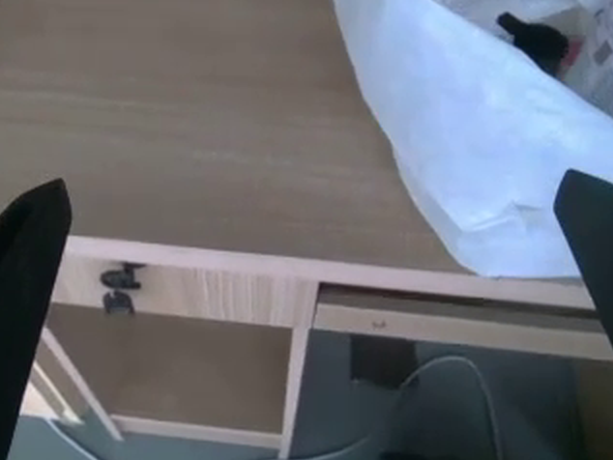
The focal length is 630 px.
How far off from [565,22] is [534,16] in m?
0.037

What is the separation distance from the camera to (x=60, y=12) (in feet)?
1.775

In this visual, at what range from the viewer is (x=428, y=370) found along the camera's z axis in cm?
112.6

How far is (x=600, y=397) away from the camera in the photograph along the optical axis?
1047 millimetres

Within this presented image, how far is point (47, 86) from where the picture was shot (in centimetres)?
49.2

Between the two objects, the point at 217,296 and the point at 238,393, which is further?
the point at 238,393

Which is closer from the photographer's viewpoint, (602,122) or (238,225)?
(602,122)

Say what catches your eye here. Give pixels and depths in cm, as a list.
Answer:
- bag [455,97]: 34.6 cm

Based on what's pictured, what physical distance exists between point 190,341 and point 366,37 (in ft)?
2.328

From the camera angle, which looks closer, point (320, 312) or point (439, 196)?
point (439, 196)

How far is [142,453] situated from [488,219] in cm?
81.9

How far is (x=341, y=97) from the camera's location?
0.511m

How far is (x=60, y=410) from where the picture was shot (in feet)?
3.061

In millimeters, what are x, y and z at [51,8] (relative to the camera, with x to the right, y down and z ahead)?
(-227, -196, 543)

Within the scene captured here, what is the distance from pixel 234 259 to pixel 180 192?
64 mm

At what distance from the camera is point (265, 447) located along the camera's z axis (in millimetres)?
1026

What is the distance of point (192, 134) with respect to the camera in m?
0.476

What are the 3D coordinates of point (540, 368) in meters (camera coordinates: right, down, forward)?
(0.399, 0.240, 1.152)
